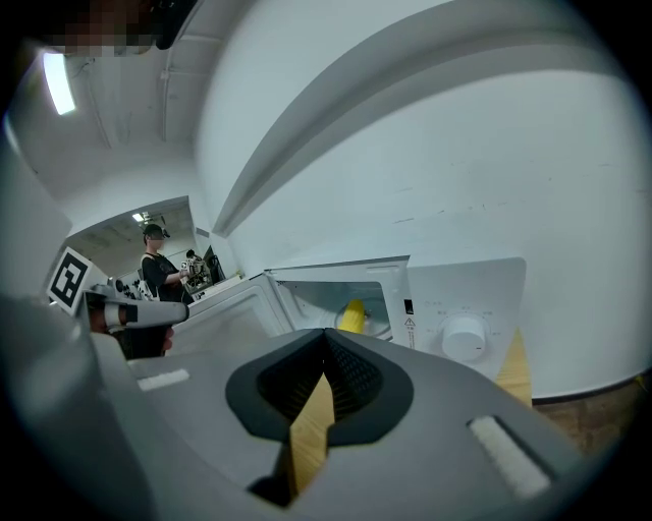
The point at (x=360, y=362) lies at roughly 7.2 cm from the camera.
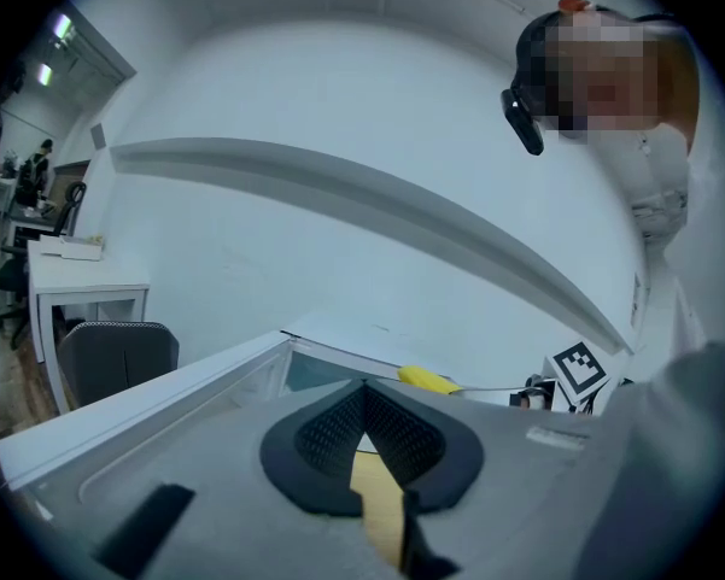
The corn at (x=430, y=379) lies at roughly 22.0 cm from the camera.
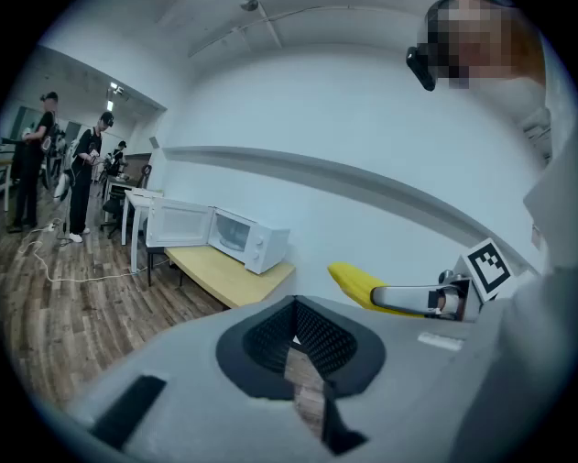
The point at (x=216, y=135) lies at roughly 110.9 cm from the camera.
